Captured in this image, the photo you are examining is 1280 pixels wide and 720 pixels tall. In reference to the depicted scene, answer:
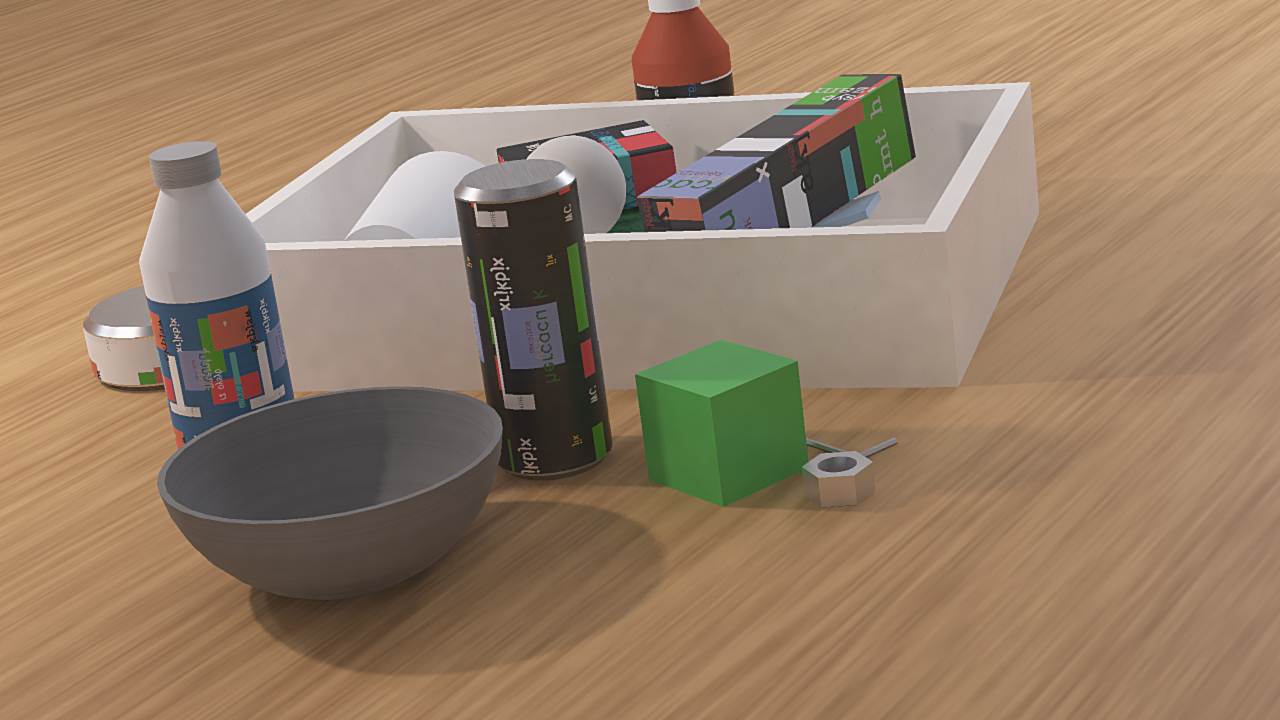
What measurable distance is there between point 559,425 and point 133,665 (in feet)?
0.708

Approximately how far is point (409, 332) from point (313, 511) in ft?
0.549

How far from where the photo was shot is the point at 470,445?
1004 millimetres

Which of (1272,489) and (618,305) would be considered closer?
(1272,489)

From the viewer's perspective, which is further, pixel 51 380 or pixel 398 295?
pixel 51 380

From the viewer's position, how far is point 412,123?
140.2cm

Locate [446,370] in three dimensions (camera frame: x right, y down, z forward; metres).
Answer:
(-0.095, 0.005, 1.168)

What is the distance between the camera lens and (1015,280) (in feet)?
4.004

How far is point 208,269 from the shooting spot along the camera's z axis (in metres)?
1.046

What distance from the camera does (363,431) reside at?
103.3cm

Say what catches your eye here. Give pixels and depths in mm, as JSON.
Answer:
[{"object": "cube", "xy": [722, 421], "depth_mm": 987}, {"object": "bowl", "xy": [335, 476], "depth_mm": 1029}]

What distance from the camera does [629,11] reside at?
1.977m

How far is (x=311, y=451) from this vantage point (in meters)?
1.031

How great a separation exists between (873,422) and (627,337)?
0.135 metres

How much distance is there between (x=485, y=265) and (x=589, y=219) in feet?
0.667

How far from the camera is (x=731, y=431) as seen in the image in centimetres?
99.1

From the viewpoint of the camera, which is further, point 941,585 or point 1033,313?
point 1033,313

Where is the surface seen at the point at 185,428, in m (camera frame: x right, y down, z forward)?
(-0.206, 0.031, 1.077)
